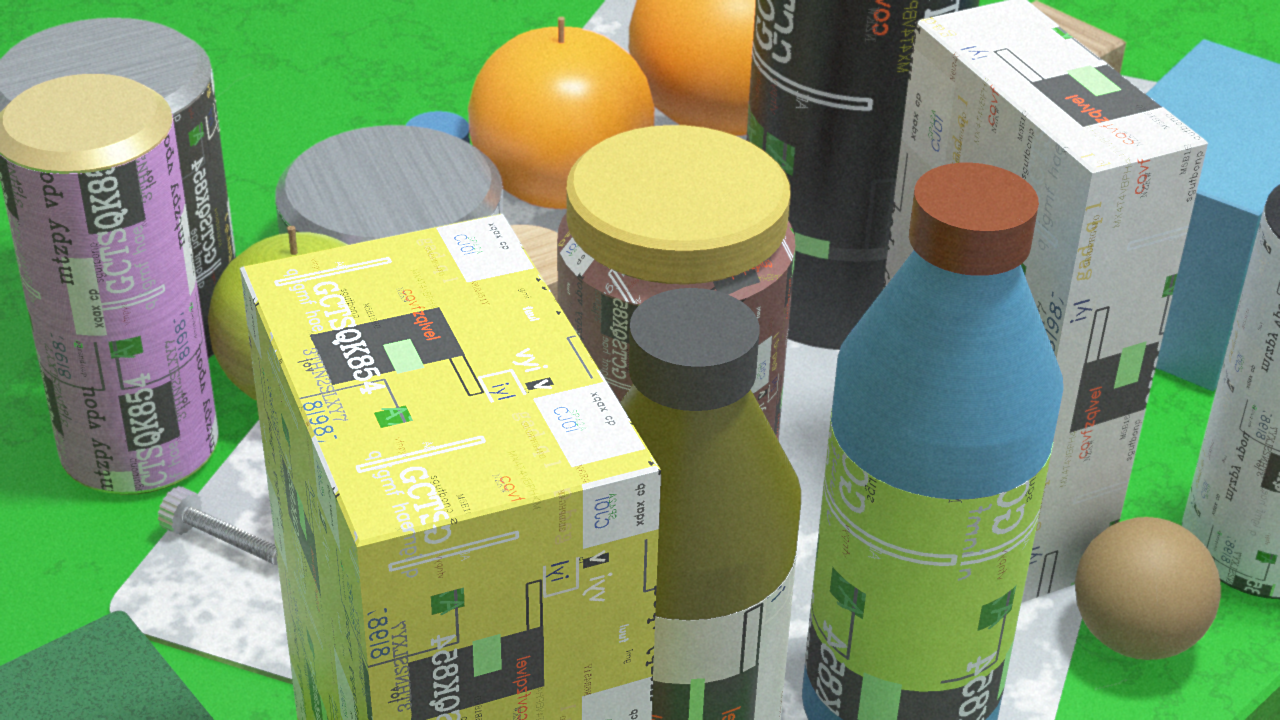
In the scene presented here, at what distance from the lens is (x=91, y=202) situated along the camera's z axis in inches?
22.87

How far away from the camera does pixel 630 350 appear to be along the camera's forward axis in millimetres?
457

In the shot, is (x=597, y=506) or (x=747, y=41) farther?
(x=747, y=41)

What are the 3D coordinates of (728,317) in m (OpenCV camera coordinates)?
(0.021, -0.010, 0.459)

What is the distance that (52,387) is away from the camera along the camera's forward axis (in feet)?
2.077

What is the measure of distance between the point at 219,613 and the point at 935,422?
0.806ft

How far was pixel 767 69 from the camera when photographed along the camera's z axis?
2.210ft

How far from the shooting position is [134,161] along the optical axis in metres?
0.581

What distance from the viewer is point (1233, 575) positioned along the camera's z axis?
2.051 ft

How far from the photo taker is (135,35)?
2.220 ft

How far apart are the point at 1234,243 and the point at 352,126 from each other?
37.1 cm

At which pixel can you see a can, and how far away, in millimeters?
[109, 280], 599 millimeters

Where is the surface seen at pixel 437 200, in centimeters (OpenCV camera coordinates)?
(-7.5, -5.9, 73.1)

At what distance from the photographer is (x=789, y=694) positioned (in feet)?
1.937

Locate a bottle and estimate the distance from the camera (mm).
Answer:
[714, 509], 463 mm

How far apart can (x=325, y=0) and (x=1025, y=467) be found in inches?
20.90

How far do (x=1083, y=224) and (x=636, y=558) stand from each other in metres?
0.181

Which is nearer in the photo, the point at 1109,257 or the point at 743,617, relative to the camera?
the point at 743,617
